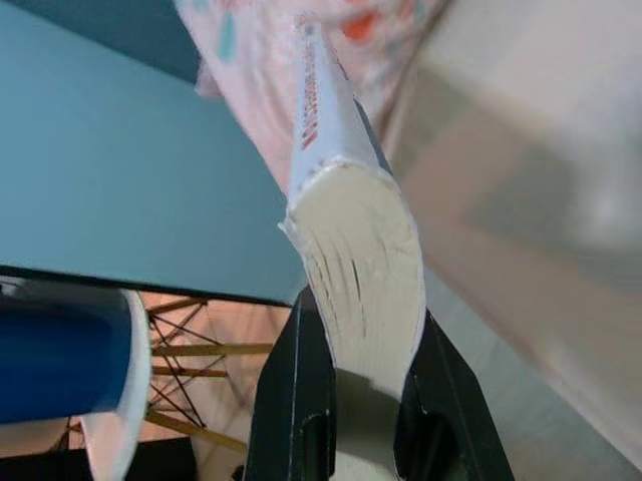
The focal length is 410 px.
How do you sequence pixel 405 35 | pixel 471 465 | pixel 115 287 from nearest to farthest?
pixel 471 465, pixel 405 35, pixel 115 287

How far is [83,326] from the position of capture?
0.91 m

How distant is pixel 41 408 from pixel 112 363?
0.14 m

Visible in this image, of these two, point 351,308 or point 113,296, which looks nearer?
point 351,308

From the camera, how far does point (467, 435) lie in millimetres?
63

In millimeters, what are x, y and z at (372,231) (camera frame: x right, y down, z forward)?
(8, -1, 63)

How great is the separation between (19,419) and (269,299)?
55.8 centimetres

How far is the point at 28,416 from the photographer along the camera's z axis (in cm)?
81.6

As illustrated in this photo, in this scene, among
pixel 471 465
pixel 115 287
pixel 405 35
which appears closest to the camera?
pixel 471 465

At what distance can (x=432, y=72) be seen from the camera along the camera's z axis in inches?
15.22

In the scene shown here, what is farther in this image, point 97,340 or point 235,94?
point 97,340

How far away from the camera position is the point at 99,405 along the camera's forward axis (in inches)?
34.52

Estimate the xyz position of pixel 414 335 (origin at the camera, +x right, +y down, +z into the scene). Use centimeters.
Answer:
(1.6, 1.7, 6.8)

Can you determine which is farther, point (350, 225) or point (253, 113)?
point (253, 113)

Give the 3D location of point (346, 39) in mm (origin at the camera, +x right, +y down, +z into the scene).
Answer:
(23, -165, 341)

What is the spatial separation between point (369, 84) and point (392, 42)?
39mm

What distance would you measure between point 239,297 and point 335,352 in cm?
95.4

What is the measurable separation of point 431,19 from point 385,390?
0.38 meters

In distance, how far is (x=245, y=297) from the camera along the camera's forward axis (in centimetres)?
100.1

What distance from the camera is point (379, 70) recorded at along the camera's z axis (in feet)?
1.19

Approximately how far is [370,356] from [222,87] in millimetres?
379

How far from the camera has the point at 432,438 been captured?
6.7 centimetres

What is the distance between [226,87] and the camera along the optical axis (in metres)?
0.39
